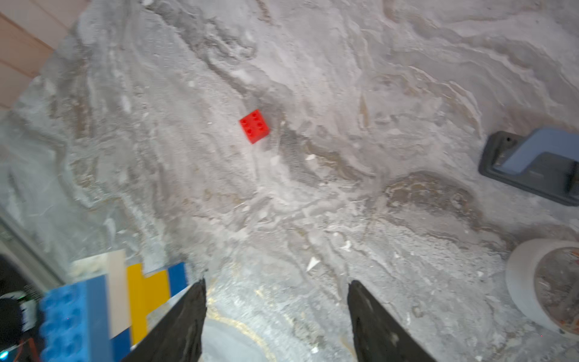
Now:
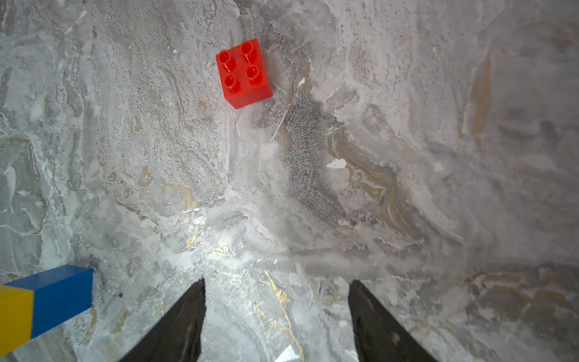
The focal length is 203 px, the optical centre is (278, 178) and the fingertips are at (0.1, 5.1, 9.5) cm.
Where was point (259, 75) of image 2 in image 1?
[263, 125]
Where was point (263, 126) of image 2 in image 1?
[269, 149]
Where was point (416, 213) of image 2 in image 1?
[353, 169]
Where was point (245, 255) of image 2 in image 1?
[277, 218]
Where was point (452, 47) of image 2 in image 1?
[346, 92]
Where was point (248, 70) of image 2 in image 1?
[257, 124]
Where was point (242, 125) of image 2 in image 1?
[257, 151]
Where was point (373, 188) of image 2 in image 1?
[330, 163]
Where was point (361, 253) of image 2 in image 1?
[334, 196]
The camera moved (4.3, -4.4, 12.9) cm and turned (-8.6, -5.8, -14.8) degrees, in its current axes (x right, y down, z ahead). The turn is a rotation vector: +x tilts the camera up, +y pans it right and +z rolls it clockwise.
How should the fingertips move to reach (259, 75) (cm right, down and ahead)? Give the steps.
Match in image 1: (263, 125)
Lens distortion: small
Without the rotation = (263, 125) rotated by (8.6, 5.8, 14.8) degrees = (302, 92)
Disparity in x = 302 - 259 = 43 px
Pixels from centre = 302 - 278 = 24 px
Depth = (focal length * move right - pixels from centre * move ahead) / disparity = (203 * 4.3 - 24 * 12.9) / 43 = (872.9 - 309.6) / 43 = 563.3 / 43 = 13.1 cm
Right of the camera ~ -1.2 cm
Down from the camera ~ -6.2 cm
From the fingertips = (right, down, depth) - fingertips = (-1.2, -6.2, 13.1) - (0.1, 5.1, 9.5) = (-1.3, -11.3, 3.6) cm
Between the fingers? no
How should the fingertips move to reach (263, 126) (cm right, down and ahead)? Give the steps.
Match in image 1: (269, 149)
Lens distortion: small
Without the rotation = (269, 149) rotated by (8.6, 5.8, 14.8) degrees = (301, 118)
Disparity in x = 301 - 263 = 38 px
Pixels from centre = 301 - 278 = 23 px
Depth = (focal length * move right - pixels from centre * move ahead) / disparity = (203 * 4.3 - 23 * 12.9) / 38 = (872.9 - 296.7) / 38 = 576.2 / 38 = 15.2 cm
Right of the camera ~ -1.1 cm
Down from the camera ~ -3.7 cm
From the fingertips = (right, down, depth) - fingertips = (-1.1, -3.7, 15.2) - (0.1, 5.1, 9.5) = (-1.2, -8.8, 5.7) cm
Between the fingers? no
